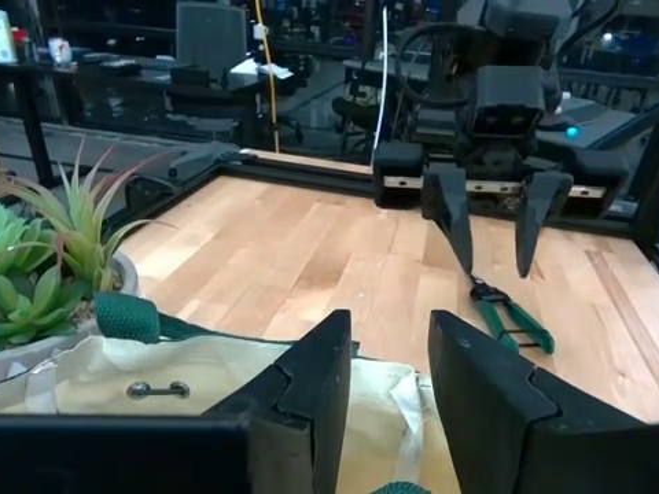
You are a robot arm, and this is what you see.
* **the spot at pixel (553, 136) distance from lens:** 32.7 centimetres
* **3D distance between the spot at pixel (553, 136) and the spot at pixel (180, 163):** 62.6 centimetres
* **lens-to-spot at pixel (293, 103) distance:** 332.7 centimetres
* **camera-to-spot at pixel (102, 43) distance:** 348.1 centimetres
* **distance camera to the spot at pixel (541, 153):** 33.6 centimetres
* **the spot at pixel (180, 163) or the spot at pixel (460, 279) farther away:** the spot at pixel (180, 163)
